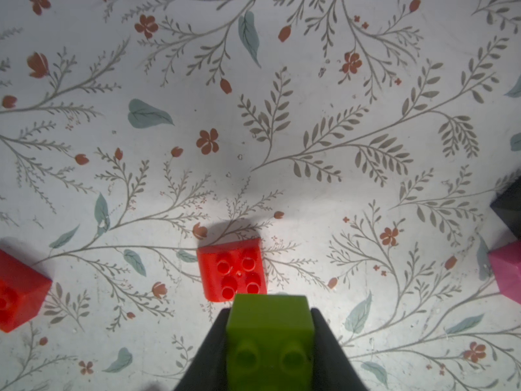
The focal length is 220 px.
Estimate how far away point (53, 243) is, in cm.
16.5
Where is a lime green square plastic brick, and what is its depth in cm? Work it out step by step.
Location: (269, 323)
Edge pixels: (227, 342), (313, 342)
Apparent span = 313 - 227 = 86 px
Real span ≈ 3.0 cm
Depth = focal length × real span / apparent span = 220 × 3.0 / 86 = 7.7 cm
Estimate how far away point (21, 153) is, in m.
0.159
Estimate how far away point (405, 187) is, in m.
0.153
